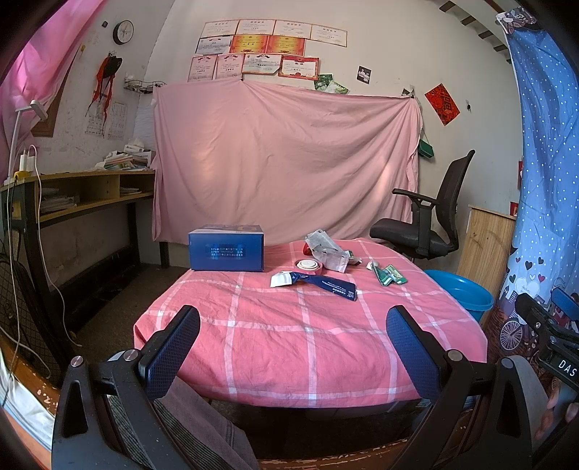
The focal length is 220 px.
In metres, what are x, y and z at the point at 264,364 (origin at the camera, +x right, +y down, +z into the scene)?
(-0.031, 0.145, 0.238)

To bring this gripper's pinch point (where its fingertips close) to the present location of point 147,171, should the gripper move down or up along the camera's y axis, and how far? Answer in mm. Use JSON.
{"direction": "up", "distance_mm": 460}

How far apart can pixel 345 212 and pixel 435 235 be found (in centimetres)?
62.2

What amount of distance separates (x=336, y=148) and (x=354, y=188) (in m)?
0.303

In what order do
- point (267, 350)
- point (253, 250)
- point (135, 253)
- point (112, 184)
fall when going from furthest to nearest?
point (135, 253) > point (112, 184) > point (253, 250) > point (267, 350)

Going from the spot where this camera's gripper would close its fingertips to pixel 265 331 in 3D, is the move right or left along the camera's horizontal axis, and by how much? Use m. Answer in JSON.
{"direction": "left", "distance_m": 0.033}

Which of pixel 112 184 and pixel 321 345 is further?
pixel 112 184

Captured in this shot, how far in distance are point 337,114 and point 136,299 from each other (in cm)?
178.0

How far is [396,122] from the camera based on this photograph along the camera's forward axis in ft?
4.351

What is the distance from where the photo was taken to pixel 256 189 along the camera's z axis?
55.50 inches

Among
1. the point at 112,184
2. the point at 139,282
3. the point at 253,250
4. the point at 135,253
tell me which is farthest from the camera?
the point at 135,253

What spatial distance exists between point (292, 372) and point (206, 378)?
0.346ft

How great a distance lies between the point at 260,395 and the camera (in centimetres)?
22.2

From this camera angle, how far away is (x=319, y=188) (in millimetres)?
1441

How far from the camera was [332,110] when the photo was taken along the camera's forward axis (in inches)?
51.14

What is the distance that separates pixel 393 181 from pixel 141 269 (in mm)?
2014

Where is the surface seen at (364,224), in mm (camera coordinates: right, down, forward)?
(522, -137, 1503)

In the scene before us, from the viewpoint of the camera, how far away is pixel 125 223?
52.69 inches

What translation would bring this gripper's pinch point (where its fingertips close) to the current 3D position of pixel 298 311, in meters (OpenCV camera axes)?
(0.012, 0.067, 0.195)

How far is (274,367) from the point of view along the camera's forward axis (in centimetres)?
23.6

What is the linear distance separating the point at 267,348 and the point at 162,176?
1407 millimetres

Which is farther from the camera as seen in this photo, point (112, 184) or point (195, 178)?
point (195, 178)

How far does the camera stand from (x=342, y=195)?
4.769 feet

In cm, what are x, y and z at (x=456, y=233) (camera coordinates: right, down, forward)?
(86.6, -5.4, 92.2)

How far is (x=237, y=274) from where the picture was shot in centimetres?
41.8

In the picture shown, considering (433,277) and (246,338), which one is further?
(433,277)

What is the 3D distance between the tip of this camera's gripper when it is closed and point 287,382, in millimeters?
162
